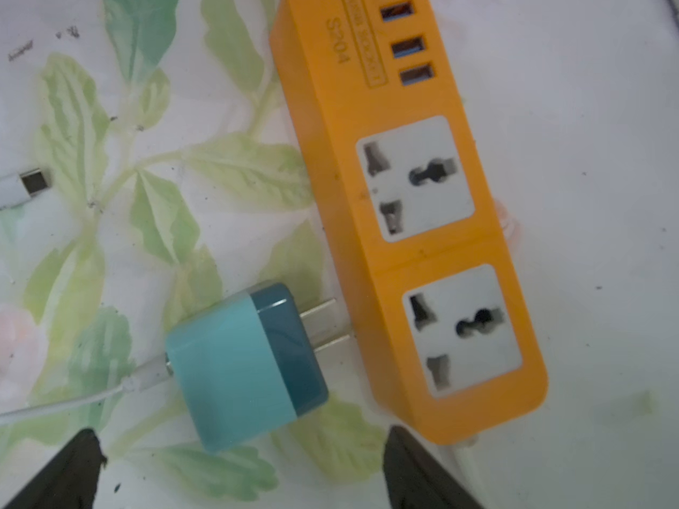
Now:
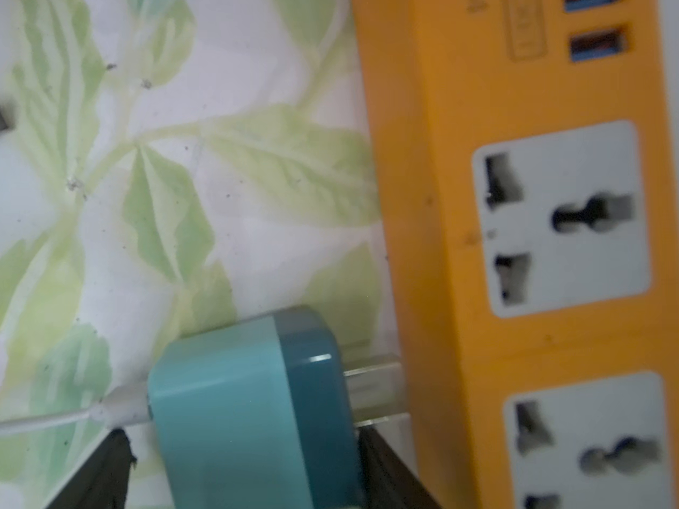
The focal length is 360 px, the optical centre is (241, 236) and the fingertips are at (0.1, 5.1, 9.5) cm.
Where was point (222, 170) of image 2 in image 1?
[199, 180]
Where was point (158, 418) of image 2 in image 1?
[177, 369]
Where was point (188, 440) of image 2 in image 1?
[200, 382]
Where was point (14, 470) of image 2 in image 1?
[58, 434]
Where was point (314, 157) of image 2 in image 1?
[263, 165]
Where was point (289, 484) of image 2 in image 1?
[277, 400]
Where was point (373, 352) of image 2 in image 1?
[322, 298]
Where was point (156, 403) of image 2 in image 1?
[173, 358]
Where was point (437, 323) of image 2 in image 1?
[355, 256]
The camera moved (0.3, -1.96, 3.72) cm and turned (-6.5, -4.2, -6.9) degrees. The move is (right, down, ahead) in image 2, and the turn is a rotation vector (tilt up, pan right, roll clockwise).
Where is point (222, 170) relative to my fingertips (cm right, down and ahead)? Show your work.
Same point in image 1: (199, 180)
Lens distortion: small
Without the rotation = (199, 180) rotated by (6.5, 4.2, 6.9) degrees = (234, 135)
Parallax in y = 135 − 170 = -35 px
Pixels from centre = 135 − 236 = -101 px
Depth = (focal length × move down − pixels from centre × move ahead) / parallax = (360 × (-1.96) − (-101) × 3.72) / (-35) = (-705.6 − (-375.72)) / (-35) = -329.88 / (-35) = 9.4 cm
Right of the camera = (x − centre x) × depth / focal length = (222 − 241) × 9.4 / 360 = -0.5 cm
Down from the camera = (y − centre y) × depth / focal length = (170 − 236) × 9.4 / 360 = -1.7 cm
From the fingertips = (right, down, depth) − fingertips = (-0.5, -1.7, 9.4) − (0.1, 5.1, 9.5) = (-0.6, -6.8, -0.1) cm
Would the fingertips close on that exact spot? no
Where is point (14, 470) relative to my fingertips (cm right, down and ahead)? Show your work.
Same point in image 1: (58, 434)
Lens distortion: small
Without the rotation = (58, 434) rotated by (6.5, 4.2, 6.9) degrees = (80, 359)
Parallax in y = 359 − 470 = -111 px
Pixels from centre = 359 − 236 = 123 px
Depth = (focal length × move down − pixels from centre × move ahead) / parallax = (360 × (-1.96) − 123 × 3.72) / (-111) = (-705.6 − 457.56) / (-111) = -1163.16 / (-111) = 10.5 cm
Right of the camera ≈ -6.6 cm
Down from the camera ≈ 6.3 cm
From the fingertips = (right, down, depth) − fingertips = (-6.6, 6.3, 10.5) − (0.1, 5.1, 9.5) = (-6.7, 1.2, 1.0) cm
Would the fingertips close on that exact spot? no
